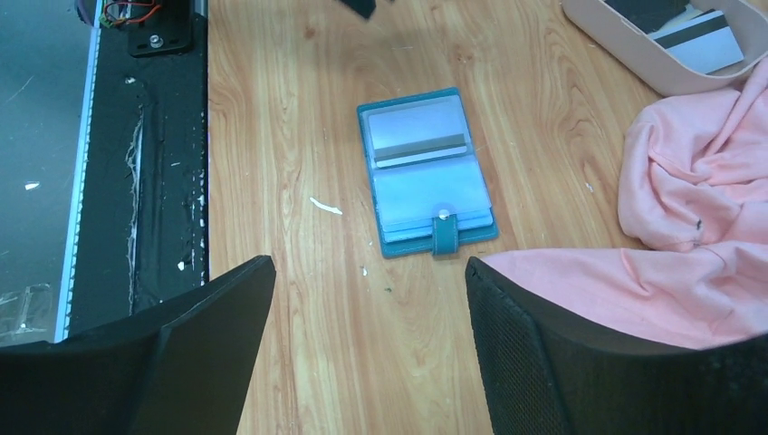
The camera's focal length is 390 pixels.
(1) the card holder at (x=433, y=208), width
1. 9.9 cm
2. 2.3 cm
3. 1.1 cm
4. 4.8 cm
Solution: 1
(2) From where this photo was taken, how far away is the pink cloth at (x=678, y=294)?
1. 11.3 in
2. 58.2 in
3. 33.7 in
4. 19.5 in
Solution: 1
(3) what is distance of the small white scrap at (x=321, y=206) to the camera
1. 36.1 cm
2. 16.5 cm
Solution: 1
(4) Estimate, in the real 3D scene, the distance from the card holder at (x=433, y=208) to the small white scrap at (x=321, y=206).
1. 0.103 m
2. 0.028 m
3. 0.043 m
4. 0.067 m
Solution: 1
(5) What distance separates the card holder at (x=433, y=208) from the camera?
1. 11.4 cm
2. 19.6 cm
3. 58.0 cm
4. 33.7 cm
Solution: 4
